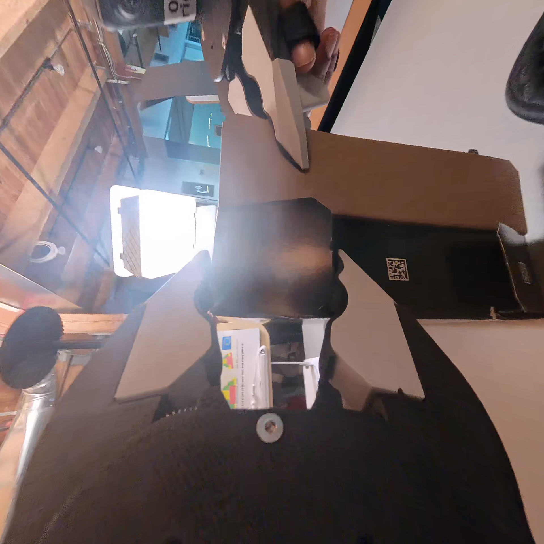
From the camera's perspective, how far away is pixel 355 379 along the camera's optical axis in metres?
0.065

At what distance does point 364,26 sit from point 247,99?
18.33 inches

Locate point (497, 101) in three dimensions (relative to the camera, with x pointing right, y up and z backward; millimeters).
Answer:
(229, 173, -231)

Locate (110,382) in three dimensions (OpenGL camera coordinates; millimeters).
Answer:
(-44, -30, -62)

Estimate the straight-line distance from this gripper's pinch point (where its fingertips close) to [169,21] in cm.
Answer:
19.7

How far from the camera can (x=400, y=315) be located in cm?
8.6

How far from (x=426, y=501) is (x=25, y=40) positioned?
16.625 ft

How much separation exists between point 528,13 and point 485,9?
0.190 ft

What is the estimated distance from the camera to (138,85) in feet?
14.797

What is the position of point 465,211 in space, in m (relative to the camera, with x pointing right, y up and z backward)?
(0.149, 0.046, -0.176)

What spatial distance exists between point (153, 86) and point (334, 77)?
913 mm

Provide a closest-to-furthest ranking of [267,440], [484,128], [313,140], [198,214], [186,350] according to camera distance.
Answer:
1. [267,440]
2. [186,350]
3. [313,140]
4. [484,128]
5. [198,214]

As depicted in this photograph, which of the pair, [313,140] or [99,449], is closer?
[99,449]

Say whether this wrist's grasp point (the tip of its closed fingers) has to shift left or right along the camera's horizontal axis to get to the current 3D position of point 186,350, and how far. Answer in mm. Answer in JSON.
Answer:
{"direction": "left", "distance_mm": 27}

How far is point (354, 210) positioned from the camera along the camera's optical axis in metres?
0.161

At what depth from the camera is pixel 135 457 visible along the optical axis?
4.6 cm

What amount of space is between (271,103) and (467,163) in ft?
0.527

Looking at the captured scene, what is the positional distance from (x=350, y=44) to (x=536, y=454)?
2.115ft

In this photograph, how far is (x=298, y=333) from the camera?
796 millimetres

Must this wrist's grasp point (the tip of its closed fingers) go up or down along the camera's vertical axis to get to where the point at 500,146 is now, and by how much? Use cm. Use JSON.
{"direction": "up", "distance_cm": 11.0}

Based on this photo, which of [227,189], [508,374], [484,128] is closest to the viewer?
[227,189]

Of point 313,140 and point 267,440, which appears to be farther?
point 313,140

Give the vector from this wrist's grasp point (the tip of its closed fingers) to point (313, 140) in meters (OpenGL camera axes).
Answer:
(0.030, 0.081, -0.013)

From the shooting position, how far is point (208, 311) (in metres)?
0.108

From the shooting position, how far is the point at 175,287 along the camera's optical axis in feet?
0.323

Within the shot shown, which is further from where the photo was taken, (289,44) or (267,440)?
(289,44)

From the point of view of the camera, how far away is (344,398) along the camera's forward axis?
0.229ft
